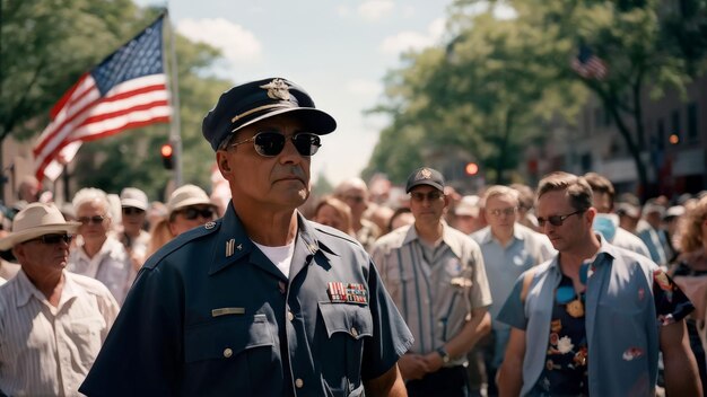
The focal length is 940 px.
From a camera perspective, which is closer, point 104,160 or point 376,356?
point 376,356

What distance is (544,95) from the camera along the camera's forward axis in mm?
42281

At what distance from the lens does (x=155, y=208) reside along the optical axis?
17250 mm

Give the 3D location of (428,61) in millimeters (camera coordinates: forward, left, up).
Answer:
(49719, -3976, 7265)

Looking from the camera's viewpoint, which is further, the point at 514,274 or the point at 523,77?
the point at 523,77

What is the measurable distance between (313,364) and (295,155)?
0.65m

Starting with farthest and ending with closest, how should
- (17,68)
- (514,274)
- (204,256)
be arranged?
1. (17,68)
2. (514,274)
3. (204,256)

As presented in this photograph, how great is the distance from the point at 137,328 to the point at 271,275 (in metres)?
0.43

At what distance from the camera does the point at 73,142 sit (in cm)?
1309

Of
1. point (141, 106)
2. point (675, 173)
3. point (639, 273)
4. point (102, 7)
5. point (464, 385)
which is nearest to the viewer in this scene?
point (639, 273)

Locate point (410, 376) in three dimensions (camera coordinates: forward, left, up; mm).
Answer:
(6441, -391, -1220)

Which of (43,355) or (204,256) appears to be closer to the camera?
(204,256)

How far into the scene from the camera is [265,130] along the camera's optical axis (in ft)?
9.62

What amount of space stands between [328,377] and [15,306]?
2875 mm

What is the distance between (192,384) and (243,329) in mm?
219

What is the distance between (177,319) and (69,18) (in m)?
26.4

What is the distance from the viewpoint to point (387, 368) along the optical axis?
313 centimetres

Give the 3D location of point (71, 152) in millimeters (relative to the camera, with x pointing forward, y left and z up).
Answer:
(12992, 3899, 633)

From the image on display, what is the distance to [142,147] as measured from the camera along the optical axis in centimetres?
6200

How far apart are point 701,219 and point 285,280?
14.3 ft

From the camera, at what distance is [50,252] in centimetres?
543

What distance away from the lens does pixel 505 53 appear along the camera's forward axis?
135ft

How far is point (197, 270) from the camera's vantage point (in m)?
2.85
